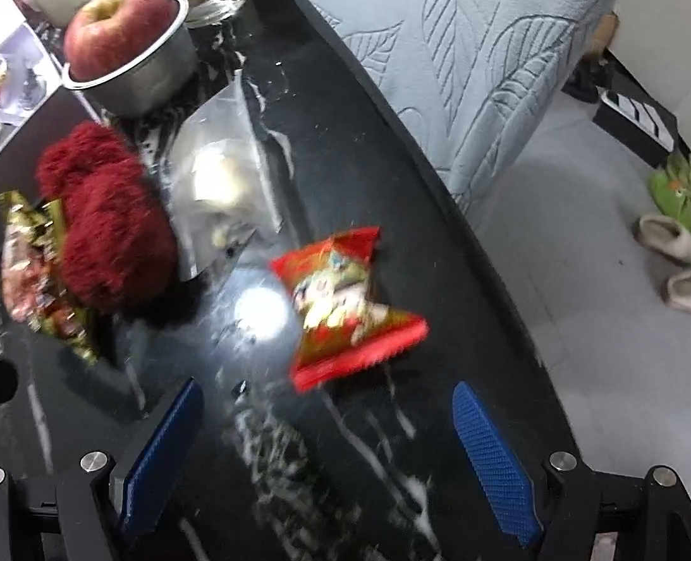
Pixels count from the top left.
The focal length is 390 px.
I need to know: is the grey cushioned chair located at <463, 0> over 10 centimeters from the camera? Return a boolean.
True

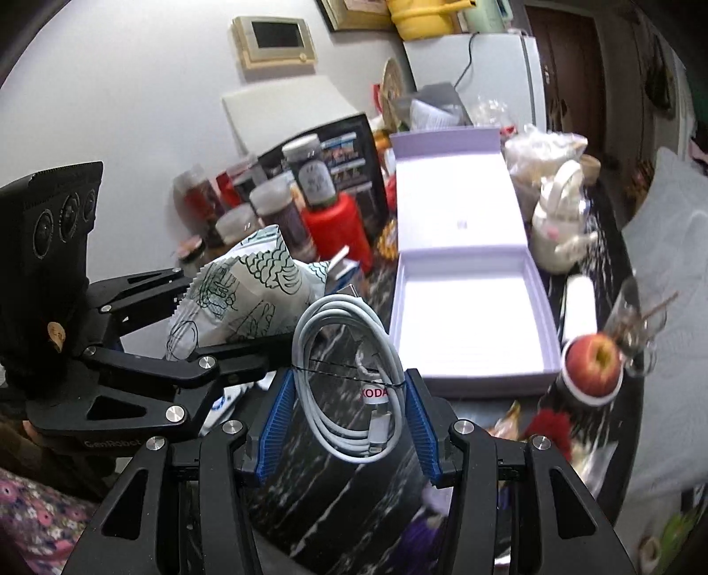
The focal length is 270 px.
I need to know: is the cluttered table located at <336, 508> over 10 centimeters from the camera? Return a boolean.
True

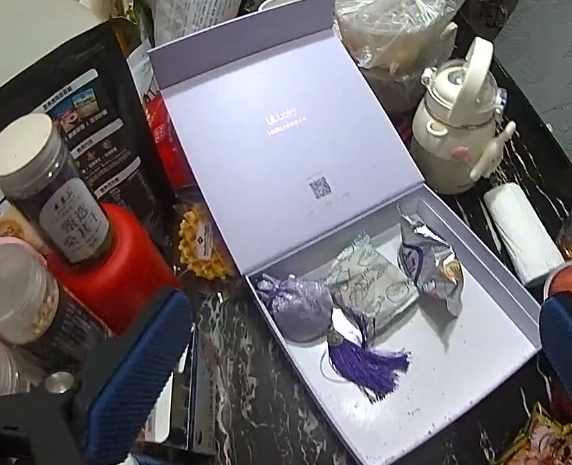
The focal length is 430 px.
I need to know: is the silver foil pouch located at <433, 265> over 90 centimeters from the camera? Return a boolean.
False

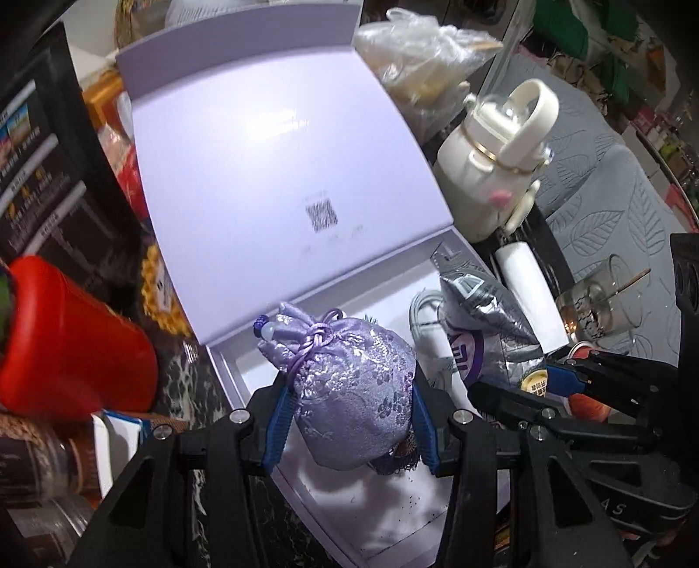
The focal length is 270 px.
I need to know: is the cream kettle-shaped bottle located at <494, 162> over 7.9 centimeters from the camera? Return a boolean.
True

